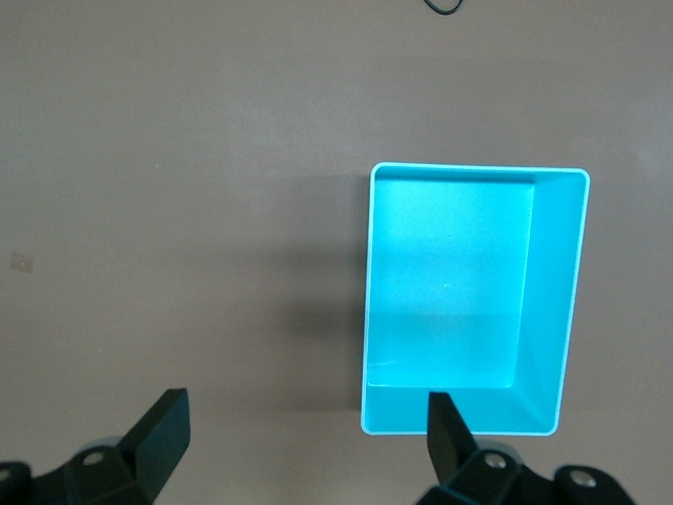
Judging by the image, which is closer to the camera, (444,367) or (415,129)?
(415,129)

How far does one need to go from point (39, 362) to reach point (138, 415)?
15.4 centimetres

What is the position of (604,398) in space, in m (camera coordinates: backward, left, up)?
(-0.590, -0.388, -0.211)

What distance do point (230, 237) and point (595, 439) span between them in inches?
23.96

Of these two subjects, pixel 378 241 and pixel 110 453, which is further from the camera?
pixel 378 241

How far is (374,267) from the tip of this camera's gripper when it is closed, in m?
0.400

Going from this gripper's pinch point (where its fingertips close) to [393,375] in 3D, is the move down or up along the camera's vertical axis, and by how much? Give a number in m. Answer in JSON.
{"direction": "down", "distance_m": 0.113}

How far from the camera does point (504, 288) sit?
563 millimetres

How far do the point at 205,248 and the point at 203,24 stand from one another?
0.282m

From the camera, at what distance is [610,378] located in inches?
23.05

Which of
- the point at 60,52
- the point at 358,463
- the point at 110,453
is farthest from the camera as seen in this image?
the point at 358,463

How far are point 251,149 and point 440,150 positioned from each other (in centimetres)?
24.5

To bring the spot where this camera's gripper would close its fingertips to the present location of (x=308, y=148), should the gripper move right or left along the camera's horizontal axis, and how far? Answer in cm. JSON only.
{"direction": "left", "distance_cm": 2.9}

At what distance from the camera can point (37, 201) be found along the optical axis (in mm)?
530

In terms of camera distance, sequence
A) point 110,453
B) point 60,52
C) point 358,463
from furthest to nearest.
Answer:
point 358,463
point 60,52
point 110,453

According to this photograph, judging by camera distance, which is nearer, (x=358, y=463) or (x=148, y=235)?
(x=148, y=235)

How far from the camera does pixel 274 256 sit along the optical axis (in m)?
0.549

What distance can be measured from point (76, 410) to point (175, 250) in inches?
10.99

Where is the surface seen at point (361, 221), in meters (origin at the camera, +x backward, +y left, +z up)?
(-0.545, -0.029, 0.044)

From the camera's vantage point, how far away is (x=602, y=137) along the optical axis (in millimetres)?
533

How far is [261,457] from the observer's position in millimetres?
595

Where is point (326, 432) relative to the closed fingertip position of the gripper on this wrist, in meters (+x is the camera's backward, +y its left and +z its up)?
(-0.427, 0.008, -0.201)

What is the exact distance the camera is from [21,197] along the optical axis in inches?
20.81

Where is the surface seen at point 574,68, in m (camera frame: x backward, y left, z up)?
(-0.519, -0.303, 0.239)

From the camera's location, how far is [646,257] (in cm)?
55.9

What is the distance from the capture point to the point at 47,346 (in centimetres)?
56.1

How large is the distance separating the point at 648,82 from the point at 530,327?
0.353 m
